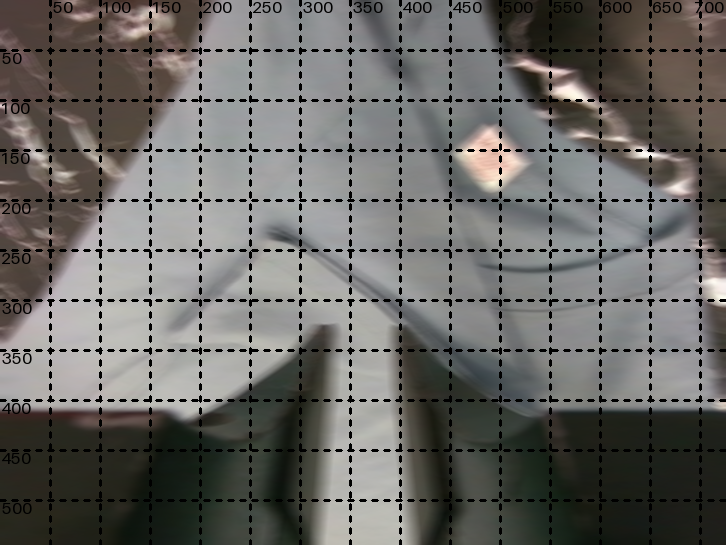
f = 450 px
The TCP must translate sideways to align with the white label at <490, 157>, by 2 in right.
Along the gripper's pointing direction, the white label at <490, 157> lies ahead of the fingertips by 4 in.
